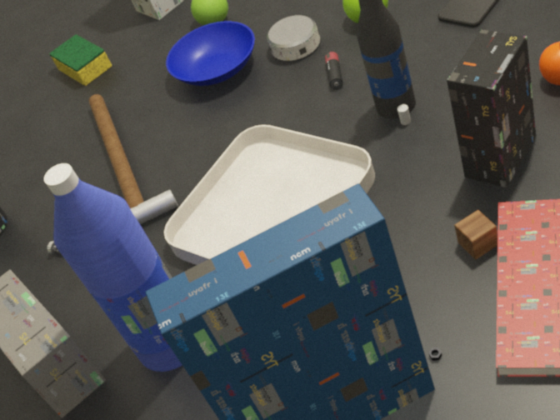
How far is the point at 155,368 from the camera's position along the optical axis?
108.1cm

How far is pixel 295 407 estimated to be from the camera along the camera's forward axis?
0.88 m

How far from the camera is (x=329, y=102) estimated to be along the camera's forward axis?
133.8 cm

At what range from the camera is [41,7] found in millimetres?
1795

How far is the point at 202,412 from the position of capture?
102.6cm

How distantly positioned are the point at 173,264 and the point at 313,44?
460 mm

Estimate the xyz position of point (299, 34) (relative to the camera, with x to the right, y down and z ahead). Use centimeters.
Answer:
(3.2, -28.7, 141.9)

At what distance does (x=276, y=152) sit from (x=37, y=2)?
796mm

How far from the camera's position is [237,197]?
125.0 centimetres

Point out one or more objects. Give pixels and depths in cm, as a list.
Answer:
- cube (477, 234): 103.9 cm
- battery (333, 70): 135.4 cm
- can (293, 38): 141.6 cm
- bottle (111, 261): 93.3 cm

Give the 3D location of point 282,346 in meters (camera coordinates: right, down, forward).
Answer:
(0.002, 0.127, 0.808)

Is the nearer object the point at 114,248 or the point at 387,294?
the point at 387,294

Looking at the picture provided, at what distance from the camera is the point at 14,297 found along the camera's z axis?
109.7 cm

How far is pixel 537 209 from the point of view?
3.480 ft

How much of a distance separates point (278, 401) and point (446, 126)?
539 millimetres

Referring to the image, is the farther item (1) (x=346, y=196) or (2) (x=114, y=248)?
(2) (x=114, y=248)

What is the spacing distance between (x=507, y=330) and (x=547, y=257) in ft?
0.37

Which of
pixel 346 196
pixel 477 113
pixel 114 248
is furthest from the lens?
pixel 477 113
